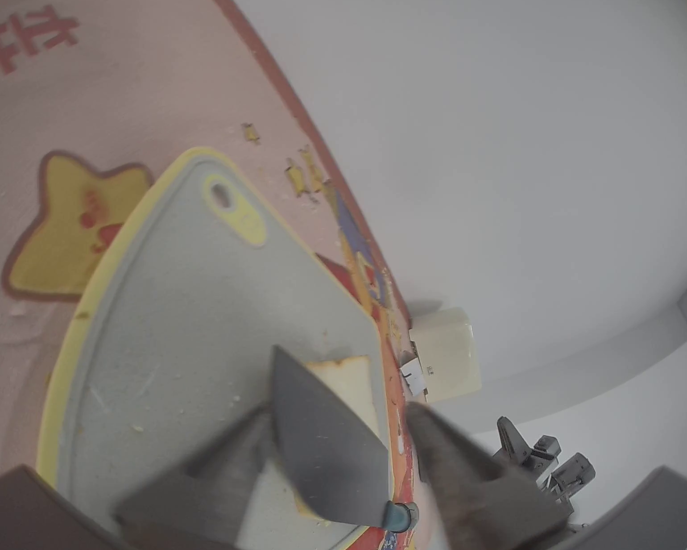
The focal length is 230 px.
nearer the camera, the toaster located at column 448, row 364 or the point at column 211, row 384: The point at column 211, row 384
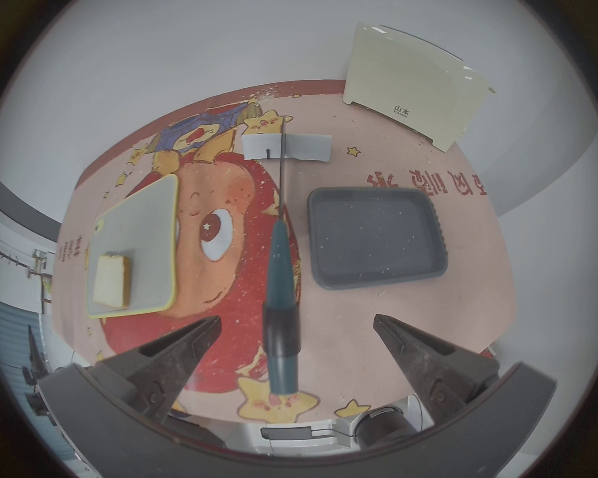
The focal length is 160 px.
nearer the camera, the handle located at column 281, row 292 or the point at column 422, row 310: The handle located at column 281, row 292
